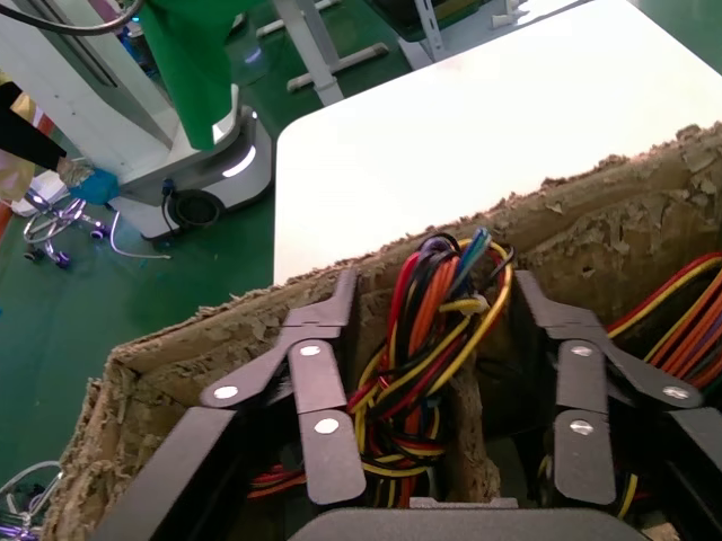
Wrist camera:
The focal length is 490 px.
**Question:** Find out if pixel x=706, y=166 is farther than 3 in from the camera
**Answer:** yes

**Question:** Is pixel x=495, y=192 located more distant from the camera compared to pixel x=84, y=387?
**Answer:** no

**Question:** Pixel x=706, y=166 to pixel x=359, y=249, how far?
**Answer:** 17.5 in

**Question:** Please determine whether pixel x=230, y=209 is closer to the camera than pixel x=359, y=249.
**Answer:** no

